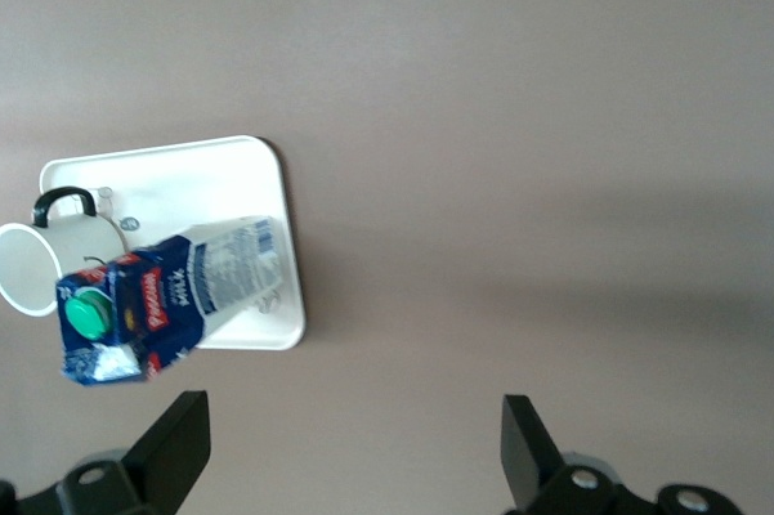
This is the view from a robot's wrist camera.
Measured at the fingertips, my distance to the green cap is 24.7 centimetres.
